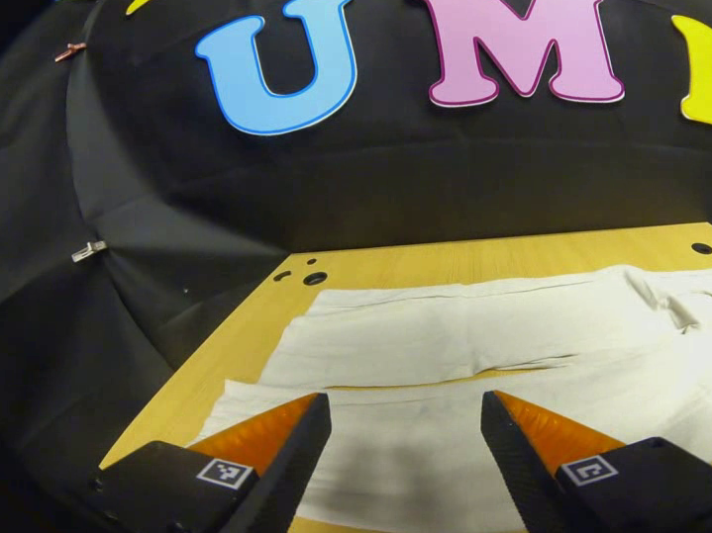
<question>Is it the point at (304, 361) or the point at (382, 209) that's closer to the camera?
A) the point at (382, 209) B) the point at (304, 361)</question>
<answer>B)</answer>
<question>please estimate depth for the point at (372, 428)
A) 0.304 meters B) 0.624 meters</question>
<answer>A)</answer>
<question>Which is the more distant of the point at (600, 282) and the point at (288, 94)?
A) the point at (600, 282) B) the point at (288, 94)</question>
<answer>B)</answer>
<question>i need the depth for the point at (316, 275)
A) 1.083 meters B) 0.696 meters</question>
<answer>B)</answer>
<question>the depth at the point at (548, 121)?
A) 0.093 meters B) 0.417 meters C) 0.153 meters D) 0.253 meters</question>
<answer>B)</answer>
